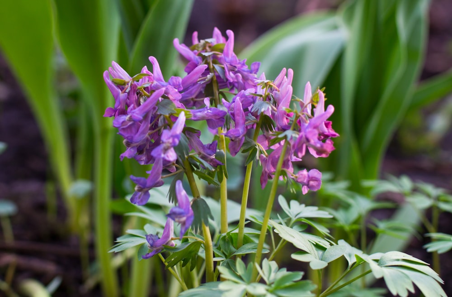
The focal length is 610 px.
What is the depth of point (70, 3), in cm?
35.3
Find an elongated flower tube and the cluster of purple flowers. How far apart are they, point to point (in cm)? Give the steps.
Elongated flower tube: pixel (181, 209), depth ≈ 20.7 cm
Cluster of purple flowers: pixel (232, 118), depth ≈ 23.0 cm
Difference in the image plane ≈ 3.6 cm
Depth difference = 23.0 - 20.7 = 2.3 cm
Total distance = sqrt(difference in the image plane^2 + depth difference^2) = sqrt(3.6^2 + 2.3^2) = 4.3 cm
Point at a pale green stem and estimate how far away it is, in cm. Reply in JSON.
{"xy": [223, 148], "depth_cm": 23.6}
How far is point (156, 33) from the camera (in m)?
0.332
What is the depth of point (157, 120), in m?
0.224
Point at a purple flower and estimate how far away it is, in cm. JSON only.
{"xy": [317, 132], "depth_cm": 21.3}
